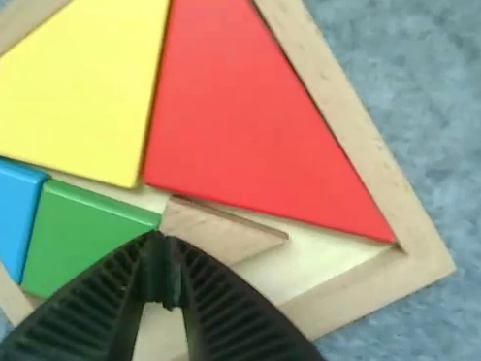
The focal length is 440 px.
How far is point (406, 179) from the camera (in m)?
0.110
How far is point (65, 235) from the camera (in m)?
0.125
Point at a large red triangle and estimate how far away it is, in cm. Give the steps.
Position in the image: (241, 137)
Edge pixels: (144, 173), (299, 79)
Size in pixels = √((299 − 144)² + (173 − 79)²) = 181 px
True size ≈ 4.7 cm
Depth = focal length × true size / size in pixels = 440 × 4.7 / 181 = 11.4 cm
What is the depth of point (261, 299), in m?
0.097
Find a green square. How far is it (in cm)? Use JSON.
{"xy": [81, 224], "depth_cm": 12.4}
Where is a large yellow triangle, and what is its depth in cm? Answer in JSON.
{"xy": [60, 103], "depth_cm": 11.8}
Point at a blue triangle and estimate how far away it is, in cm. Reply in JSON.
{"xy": [0, 190], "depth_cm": 12.6}
